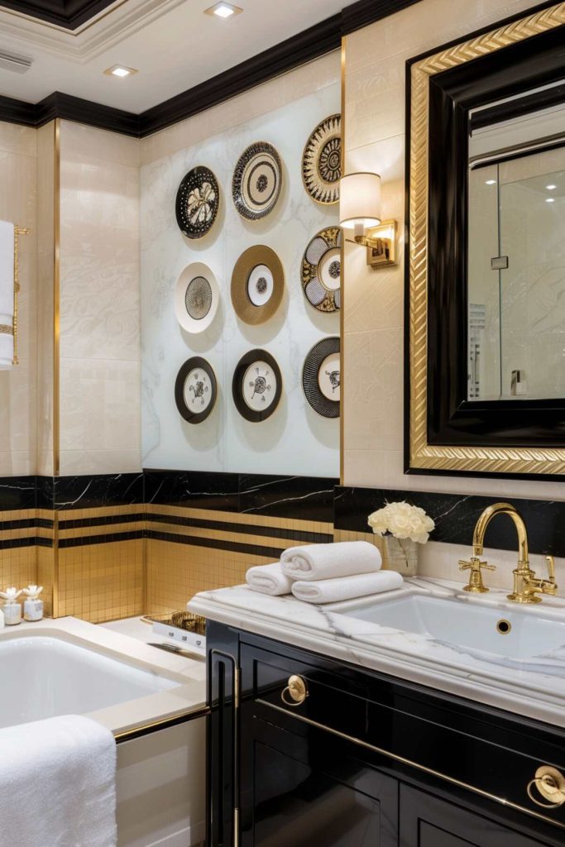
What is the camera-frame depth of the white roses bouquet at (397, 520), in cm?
199.8
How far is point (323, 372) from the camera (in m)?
2.545
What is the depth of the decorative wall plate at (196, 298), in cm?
306.8
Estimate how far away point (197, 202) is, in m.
3.062
